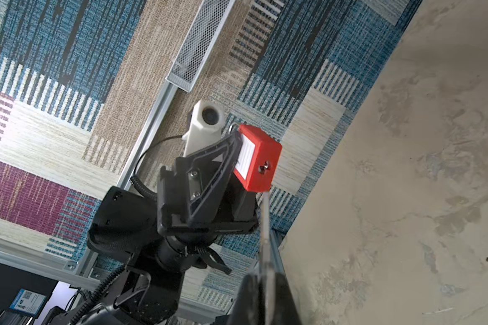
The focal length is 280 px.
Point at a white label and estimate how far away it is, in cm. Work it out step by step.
Location: (247, 151)
Edge pixels: (241, 176), (248, 139)
Apparent size = sqrt((248 - 241)^2 + (176 - 139)^2) = 38 px
True size: about 2.8 cm
Depth = focal length * true size / apparent size = 280 * 2.8 / 38 = 20.6 cm
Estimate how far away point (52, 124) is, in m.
0.613
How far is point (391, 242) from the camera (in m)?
0.413
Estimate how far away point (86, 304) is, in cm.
37.6
